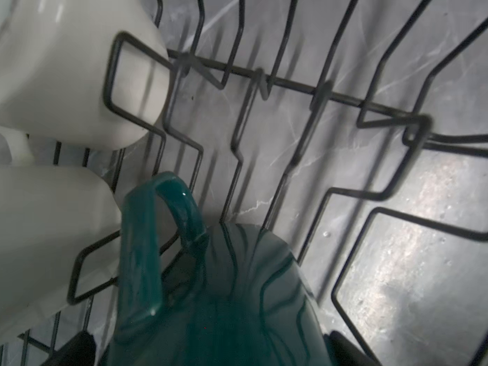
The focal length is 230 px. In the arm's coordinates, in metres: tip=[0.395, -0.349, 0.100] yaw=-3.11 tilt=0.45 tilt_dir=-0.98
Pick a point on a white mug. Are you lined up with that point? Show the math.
White mug: at (6, 63)
Where the gripper would land: (239, 274)
Offset right in the picture ~ -0.059 m
Offset up in the picture ~ 0.096 m
Picture right, in the arm's axes = (cos(yaw), sin(yaw)) = (cos(-3.11), sin(-3.11)) = (-1.000, -0.032)
Picture up, in the arm's axes = (-sin(yaw), cos(yaw)) = (0.032, -1.000)
Move = offset right * picture right + offset up * picture up = -0.059 * (-1.000, -0.032) + 0.096 * (0.032, -1.000) = (0.062, -0.094) m
Goal = tip + move = (0.395, -0.349) + (0.062, -0.094) = (0.457, -0.443) m
Length of the move = sqrt(0.062**2 + (-0.094)**2) = 0.113 m
Lined up (within 0.02 m)? 0.113 >= 0.02, so no
